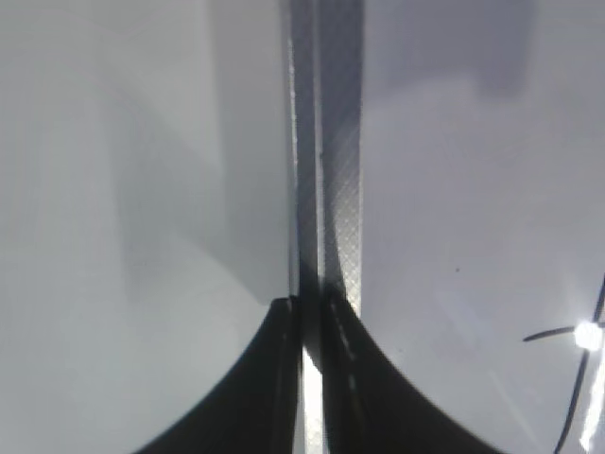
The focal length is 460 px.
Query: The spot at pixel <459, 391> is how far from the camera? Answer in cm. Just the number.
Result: 17.0
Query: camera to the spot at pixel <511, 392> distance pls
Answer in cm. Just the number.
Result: 17.4
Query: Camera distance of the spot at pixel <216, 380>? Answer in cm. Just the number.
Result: 16.0
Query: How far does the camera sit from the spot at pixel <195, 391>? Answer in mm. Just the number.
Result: 160
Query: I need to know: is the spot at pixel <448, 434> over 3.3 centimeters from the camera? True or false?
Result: true
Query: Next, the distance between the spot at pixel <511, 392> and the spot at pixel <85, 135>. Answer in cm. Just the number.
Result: 16.9
